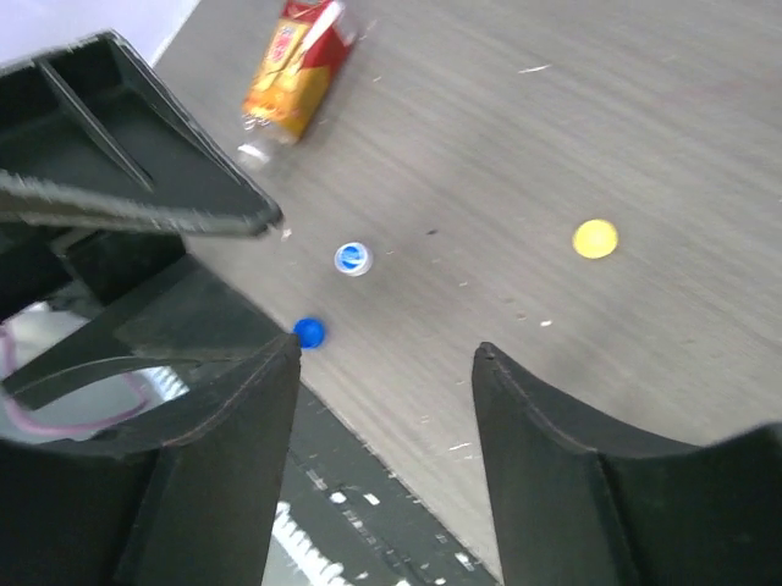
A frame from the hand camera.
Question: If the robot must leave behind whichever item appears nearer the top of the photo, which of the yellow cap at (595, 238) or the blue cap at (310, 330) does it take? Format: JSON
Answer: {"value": "the blue cap"}

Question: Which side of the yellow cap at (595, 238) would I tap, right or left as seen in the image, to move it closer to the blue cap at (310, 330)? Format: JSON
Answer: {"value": "right"}

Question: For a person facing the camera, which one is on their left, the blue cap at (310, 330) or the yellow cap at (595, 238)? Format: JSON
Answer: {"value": "the yellow cap"}

